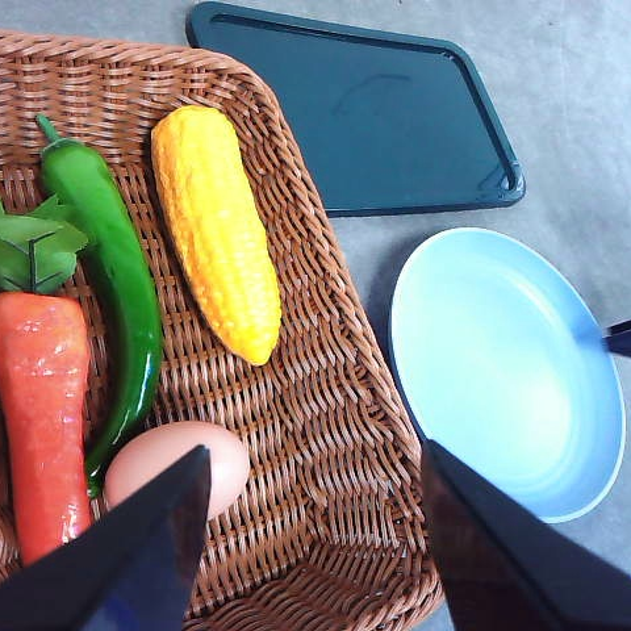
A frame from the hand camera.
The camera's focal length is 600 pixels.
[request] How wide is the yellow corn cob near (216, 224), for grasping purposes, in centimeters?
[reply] Around 4.4 centimeters, I'd say.
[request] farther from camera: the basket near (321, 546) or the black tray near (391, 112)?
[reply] The black tray.
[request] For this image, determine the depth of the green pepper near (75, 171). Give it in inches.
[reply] Approximately 10.9 inches.
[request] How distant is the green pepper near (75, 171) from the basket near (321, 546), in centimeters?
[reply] 21.5 centimeters
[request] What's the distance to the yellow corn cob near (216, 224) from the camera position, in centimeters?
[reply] It's about 28.8 centimeters away.
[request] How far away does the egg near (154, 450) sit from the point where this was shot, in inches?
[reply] I'd say 9.5 inches.
